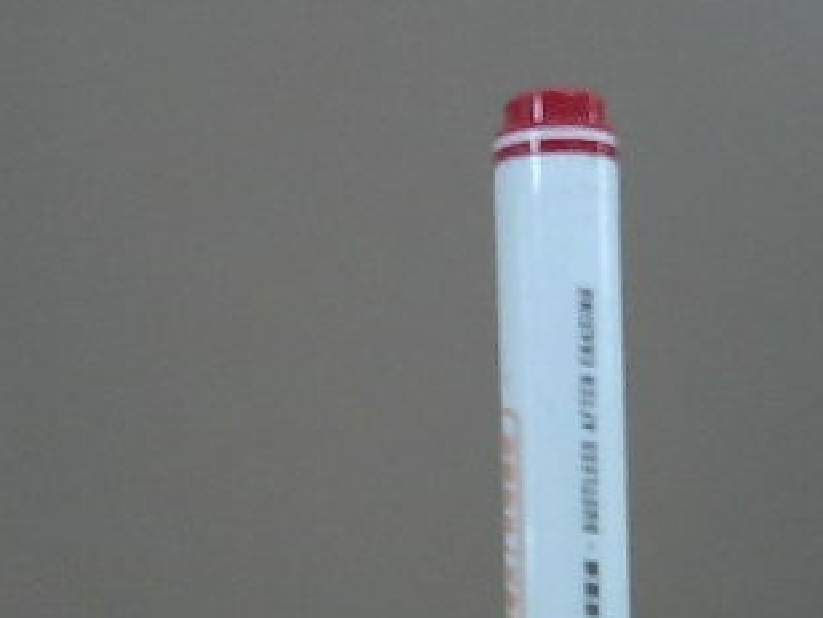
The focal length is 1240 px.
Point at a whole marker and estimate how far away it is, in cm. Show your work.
Position in the image: (555, 150)
Endpoints: (503, 549), (626, 546)
Size in the image = sqrt((626 - 503)**2 + (549 - 546)**2) = 123 px
True size ~ 1.4 cm
Distance from the camera = focal length * true size / size in the image = 1240 * 1.4 / 123 = 14.1 cm
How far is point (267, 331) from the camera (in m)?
0.32
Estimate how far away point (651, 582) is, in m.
0.31
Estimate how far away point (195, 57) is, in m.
0.33
